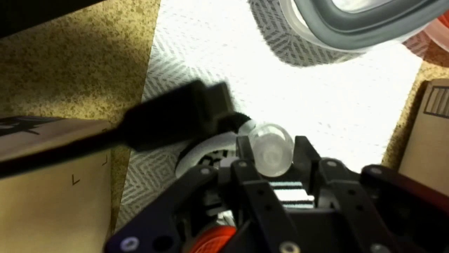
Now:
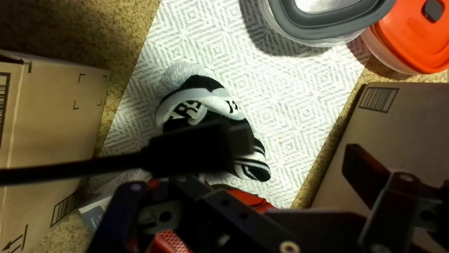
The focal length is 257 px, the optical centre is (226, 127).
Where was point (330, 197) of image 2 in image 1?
hidden
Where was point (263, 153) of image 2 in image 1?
hidden
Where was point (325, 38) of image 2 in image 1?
[378, 43]
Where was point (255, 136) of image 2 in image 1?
hidden
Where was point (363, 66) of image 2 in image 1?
[421, 59]
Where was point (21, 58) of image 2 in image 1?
out of view
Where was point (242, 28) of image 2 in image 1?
[260, 40]
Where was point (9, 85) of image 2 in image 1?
out of view
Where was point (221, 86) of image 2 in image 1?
[247, 118]
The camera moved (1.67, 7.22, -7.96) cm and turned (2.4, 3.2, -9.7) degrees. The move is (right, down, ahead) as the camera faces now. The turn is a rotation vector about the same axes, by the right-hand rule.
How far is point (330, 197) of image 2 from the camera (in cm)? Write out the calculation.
Match in image 1: hidden, so can't triangulate
Depth by eye ≈ 42.9 cm
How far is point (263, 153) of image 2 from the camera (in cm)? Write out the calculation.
Match in image 1: hidden, so can't triangulate
Depth by eye ≈ 43.9 cm
